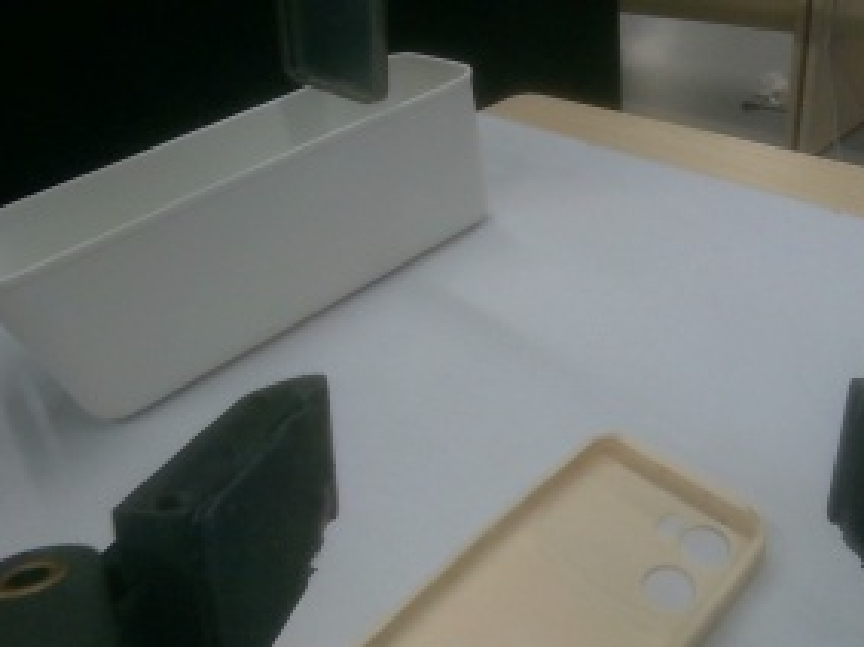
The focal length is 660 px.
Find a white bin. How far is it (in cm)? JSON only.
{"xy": [145, 267], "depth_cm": 31.2}
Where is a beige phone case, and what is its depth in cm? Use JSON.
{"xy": [532, 645], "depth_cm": 21.6}
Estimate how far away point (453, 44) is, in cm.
117.3
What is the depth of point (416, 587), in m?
0.232
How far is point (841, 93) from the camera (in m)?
1.749
